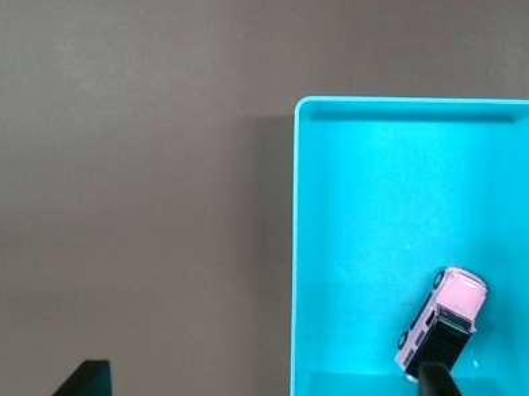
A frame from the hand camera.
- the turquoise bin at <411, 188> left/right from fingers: 13.2 cm to the right
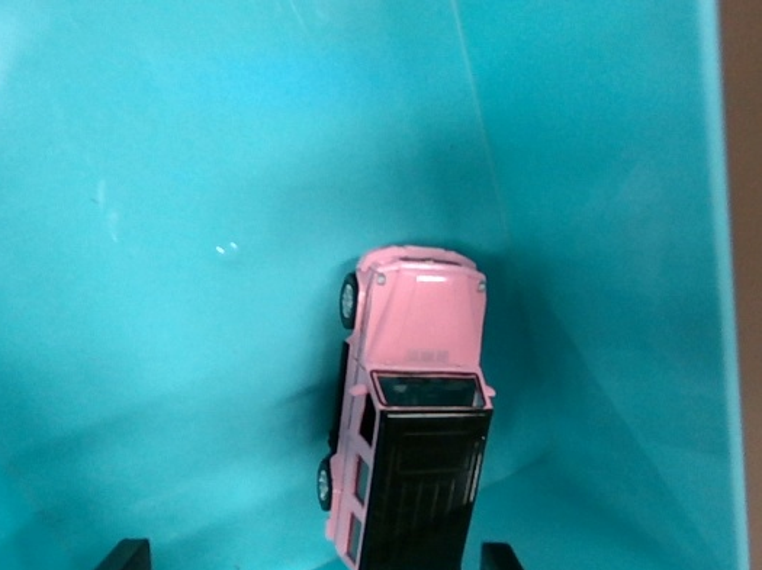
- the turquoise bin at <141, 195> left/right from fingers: 6.8 cm to the left
